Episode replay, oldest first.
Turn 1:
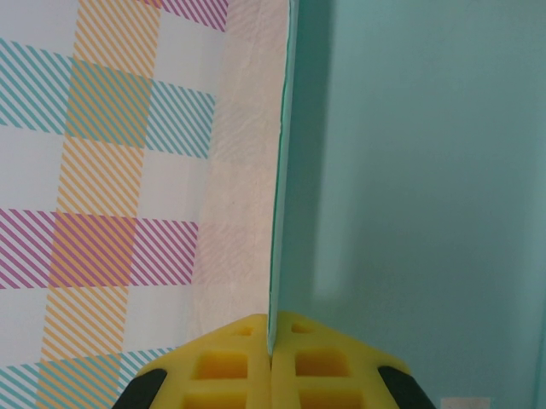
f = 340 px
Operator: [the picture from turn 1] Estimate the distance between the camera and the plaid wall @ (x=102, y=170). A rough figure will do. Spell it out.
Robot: Forty centimetres.
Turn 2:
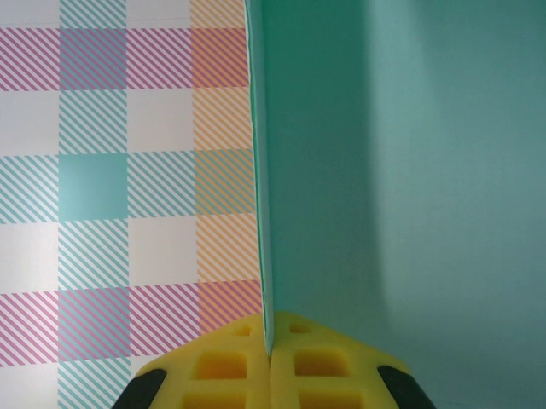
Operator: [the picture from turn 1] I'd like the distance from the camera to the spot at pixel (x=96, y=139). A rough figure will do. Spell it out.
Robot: Thirty-nine centimetres.
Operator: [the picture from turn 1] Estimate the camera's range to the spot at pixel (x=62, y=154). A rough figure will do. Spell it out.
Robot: Thirty-eight centimetres.
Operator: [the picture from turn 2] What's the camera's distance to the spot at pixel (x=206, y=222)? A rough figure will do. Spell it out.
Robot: Forty-four centimetres.
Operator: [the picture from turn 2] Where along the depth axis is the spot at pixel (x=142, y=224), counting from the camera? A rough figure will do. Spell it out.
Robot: Forty-four centimetres.
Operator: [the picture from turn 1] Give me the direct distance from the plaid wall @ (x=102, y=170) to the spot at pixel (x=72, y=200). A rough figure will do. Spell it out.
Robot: Five centimetres.
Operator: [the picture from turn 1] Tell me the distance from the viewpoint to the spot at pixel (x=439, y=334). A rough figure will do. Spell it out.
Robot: Ten centimetres.
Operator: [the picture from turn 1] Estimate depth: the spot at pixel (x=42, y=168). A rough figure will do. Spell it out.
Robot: Thirty-seven centimetres.
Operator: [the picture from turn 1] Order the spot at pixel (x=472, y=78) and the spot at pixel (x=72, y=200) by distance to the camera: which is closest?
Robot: The spot at pixel (x=472, y=78).
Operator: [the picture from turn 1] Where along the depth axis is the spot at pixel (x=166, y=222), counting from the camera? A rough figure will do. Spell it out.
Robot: Forty-four centimetres.
